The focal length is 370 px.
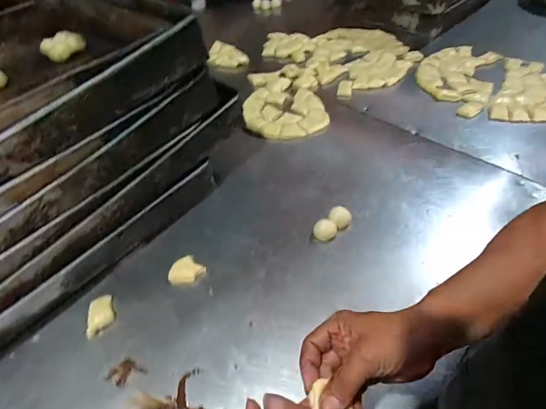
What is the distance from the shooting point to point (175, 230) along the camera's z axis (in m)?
0.613

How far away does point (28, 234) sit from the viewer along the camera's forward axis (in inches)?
17.93

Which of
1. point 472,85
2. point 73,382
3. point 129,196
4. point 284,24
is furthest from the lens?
point 284,24

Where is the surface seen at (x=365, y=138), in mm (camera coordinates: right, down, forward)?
(190, -134, 744)

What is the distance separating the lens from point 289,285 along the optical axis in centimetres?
54.4

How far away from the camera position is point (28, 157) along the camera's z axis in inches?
16.43

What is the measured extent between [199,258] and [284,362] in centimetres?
20.8

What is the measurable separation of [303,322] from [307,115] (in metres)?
0.463

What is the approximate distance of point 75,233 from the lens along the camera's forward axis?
503 millimetres

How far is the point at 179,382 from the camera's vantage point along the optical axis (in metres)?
0.465

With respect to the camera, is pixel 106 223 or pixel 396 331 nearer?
pixel 396 331

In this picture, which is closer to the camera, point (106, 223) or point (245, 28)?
point (106, 223)

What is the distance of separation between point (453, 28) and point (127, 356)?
115.5cm

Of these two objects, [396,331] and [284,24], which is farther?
[284,24]

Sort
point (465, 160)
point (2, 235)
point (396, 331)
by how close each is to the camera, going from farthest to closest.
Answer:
point (465, 160) → point (2, 235) → point (396, 331)

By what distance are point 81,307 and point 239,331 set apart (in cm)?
24.2

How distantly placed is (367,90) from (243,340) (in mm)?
627

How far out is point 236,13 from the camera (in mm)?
1366

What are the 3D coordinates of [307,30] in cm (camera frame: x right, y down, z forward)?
(13.8, -68.0, 143.1)

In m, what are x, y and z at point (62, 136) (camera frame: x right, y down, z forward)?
(-0.242, -0.079, 0.430)

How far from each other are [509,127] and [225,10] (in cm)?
107.9

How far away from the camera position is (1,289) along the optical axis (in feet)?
1.542

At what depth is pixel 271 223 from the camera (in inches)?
24.48
